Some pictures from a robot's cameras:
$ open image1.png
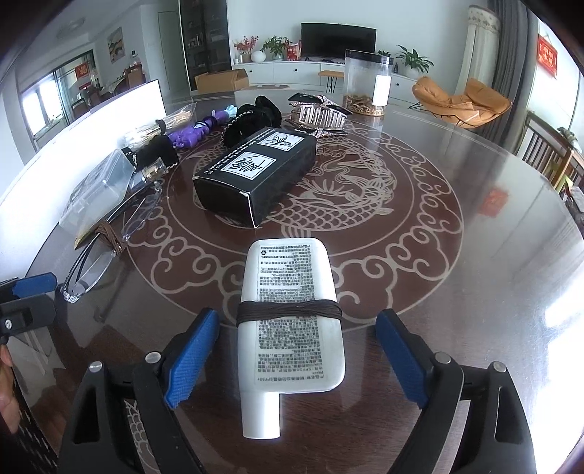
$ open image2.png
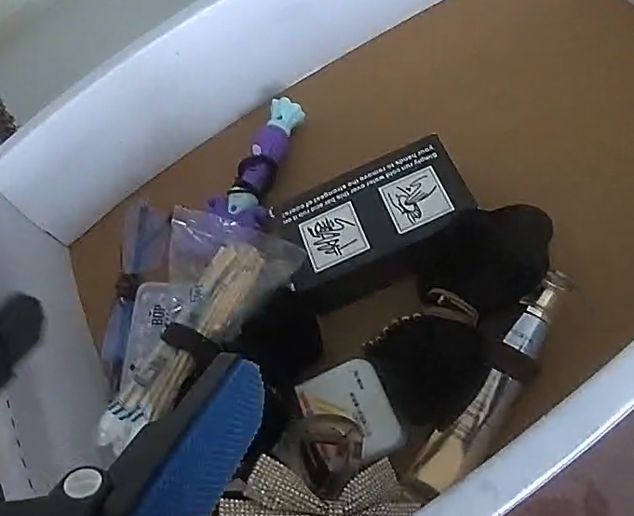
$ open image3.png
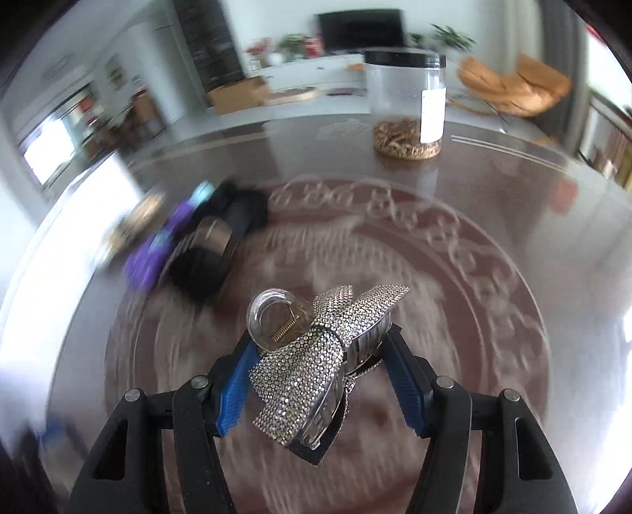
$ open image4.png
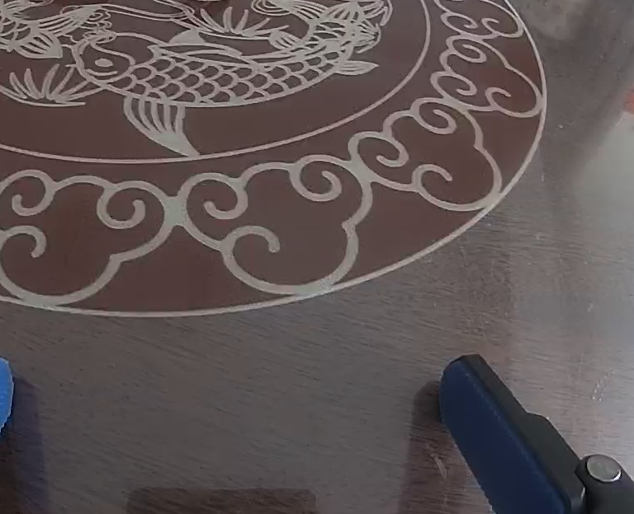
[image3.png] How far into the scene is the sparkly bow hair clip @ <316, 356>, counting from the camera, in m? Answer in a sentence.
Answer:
The distance from the camera to the sparkly bow hair clip @ <316, 356> is 0.085 metres.
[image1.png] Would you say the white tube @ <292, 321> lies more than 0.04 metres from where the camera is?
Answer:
yes
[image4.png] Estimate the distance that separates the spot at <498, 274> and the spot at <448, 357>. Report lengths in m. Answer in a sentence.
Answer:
Measured in 3D, the distance from the spot at <498, 274> to the spot at <448, 357> is 0.032 metres.
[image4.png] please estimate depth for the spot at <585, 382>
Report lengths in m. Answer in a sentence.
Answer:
The estimated depth of the spot at <585, 382> from the camera is 0.128 metres.
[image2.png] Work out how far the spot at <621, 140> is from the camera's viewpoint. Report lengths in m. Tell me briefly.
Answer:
The scene depth at the spot at <621, 140> is 0.310 metres.
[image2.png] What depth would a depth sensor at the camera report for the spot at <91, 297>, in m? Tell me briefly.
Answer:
The scene depth at the spot at <91, 297> is 0.392 metres.
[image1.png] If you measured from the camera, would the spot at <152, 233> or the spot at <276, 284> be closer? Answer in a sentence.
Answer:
Between the spot at <152, 233> and the spot at <276, 284>, the one closer to the camera is the spot at <276, 284>.
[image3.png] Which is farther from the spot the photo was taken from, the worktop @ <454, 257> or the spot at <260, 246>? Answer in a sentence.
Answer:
Of the worktop @ <454, 257> and the spot at <260, 246>, the more remote from the camera is the spot at <260, 246>.
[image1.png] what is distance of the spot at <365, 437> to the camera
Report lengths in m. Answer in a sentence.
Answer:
The picture puts the spot at <365, 437> at a depth of 0.078 metres.
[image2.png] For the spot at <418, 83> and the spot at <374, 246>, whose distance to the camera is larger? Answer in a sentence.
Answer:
Of the two, the spot at <418, 83> and the spot at <374, 246>, the farther is the spot at <418, 83>.
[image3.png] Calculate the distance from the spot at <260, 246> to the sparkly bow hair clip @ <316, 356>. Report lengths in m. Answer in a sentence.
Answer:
Measured point to point, the spot at <260, 246> and the sparkly bow hair clip @ <316, 356> are 0.125 metres apart.
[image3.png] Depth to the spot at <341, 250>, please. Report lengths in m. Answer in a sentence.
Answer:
The camera sees the spot at <341, 250> at a depth of 0.173 metres.
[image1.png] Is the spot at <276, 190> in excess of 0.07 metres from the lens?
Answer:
yes
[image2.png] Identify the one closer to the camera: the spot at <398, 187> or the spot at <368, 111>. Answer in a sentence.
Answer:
Between the spot at <398, 187> and the spot at <368, 111>, the one that comes first in depth is the spot at <398, 187>.
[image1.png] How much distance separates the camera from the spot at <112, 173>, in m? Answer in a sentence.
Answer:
The picture puts the spot at <112, 173> at a depth of 0.136 metres.
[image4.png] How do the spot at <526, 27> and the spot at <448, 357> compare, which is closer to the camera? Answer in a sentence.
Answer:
Of the spot at <526, 27> and the spot at <448, 357>, the lower depth value goes to the spot at <448, 357>.
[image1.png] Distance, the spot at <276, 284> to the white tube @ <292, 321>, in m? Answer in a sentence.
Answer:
A straight line from the spot at <276, 284> to the white tube @ <292, 321> would be 0.022 metres long.
